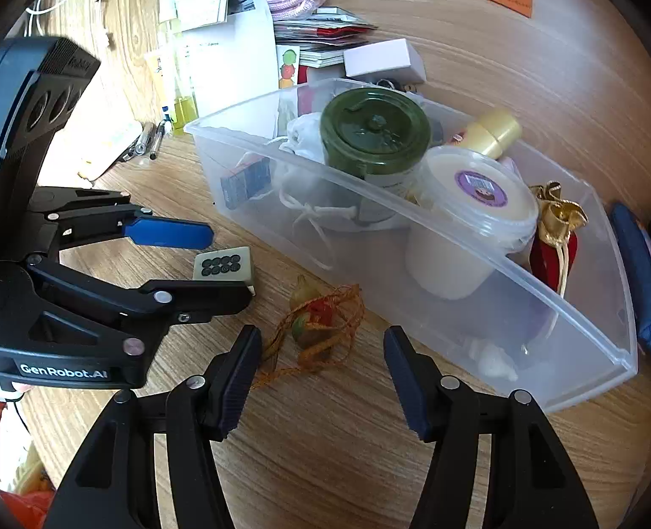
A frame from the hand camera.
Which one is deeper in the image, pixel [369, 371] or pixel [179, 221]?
pixel [179, 221]
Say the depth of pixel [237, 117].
~15.4 centimeters
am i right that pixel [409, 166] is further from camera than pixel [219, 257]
no
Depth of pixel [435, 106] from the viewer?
~16.9 centimeters
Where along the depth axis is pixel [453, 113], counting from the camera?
~16.4 centimeters
